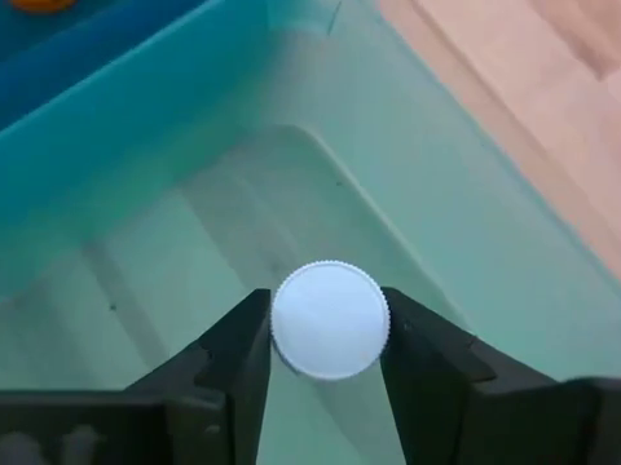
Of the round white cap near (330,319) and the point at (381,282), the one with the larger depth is the point at (381,282).
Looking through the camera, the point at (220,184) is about 16.1 cm away.
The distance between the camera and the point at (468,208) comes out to 16.9 cm.
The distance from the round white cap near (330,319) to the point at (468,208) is 10.1 cm.
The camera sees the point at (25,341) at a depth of 14.1 cm.
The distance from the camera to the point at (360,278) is 9.4 cm.
